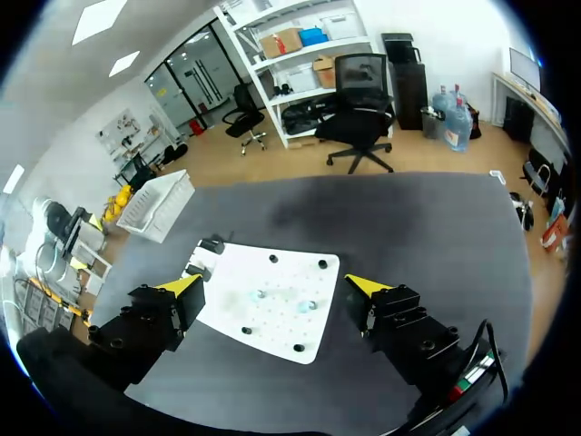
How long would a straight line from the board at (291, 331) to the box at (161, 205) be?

0.469 m

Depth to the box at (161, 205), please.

0.472 m

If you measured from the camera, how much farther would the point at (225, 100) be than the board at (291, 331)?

3.393 m

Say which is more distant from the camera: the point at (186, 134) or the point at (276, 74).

the point at (186, 134)

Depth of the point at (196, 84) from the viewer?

3.326 m

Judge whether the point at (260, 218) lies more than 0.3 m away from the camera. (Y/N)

Y

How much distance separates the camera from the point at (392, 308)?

0.063 m

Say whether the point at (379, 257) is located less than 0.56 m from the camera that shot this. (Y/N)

Y

